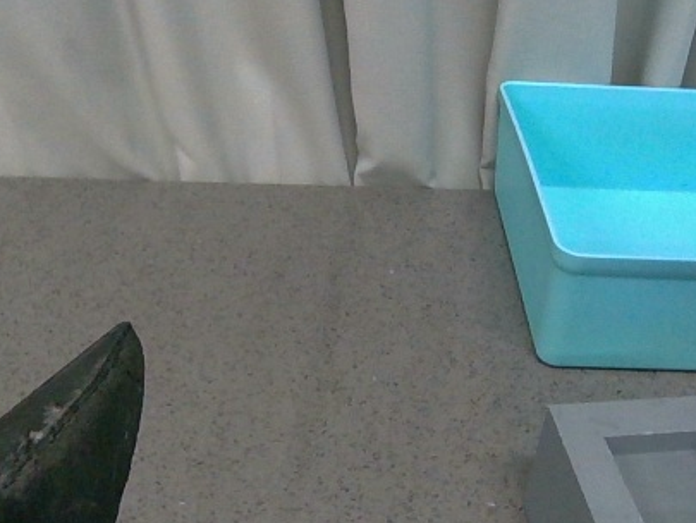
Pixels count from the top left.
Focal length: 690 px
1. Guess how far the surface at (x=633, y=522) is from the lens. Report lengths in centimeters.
Depth: 28.4 cm.
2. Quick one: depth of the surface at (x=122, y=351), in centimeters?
The surface at (x=122, y=351) sits about 9.1 cm away.
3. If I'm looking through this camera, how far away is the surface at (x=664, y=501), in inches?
12.2 in from the camera.
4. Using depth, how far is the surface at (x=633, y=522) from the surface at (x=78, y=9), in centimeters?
Somewhere around 52.7 cm.
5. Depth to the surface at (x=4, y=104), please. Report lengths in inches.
23.4 in, roughly.
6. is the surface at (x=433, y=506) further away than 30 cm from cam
yep
